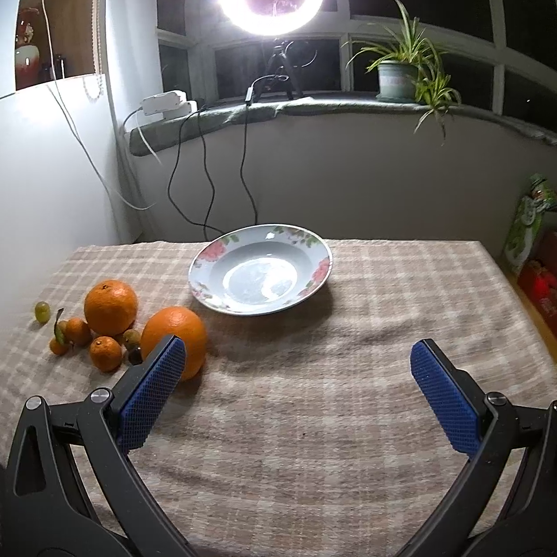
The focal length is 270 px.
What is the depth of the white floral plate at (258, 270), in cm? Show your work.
True span ≈ 17.6 cm
Edges: (190, 287), (330, 252)
Span in pixels = √((330 - 190)² + (287 - 252)²) = 144 px
Depth = focal length · true span / span in pixels = 270 · 17.6 / 144 = 33.0 cm
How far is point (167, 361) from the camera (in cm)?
9.1
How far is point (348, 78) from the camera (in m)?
1.093
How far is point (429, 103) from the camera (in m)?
0.426
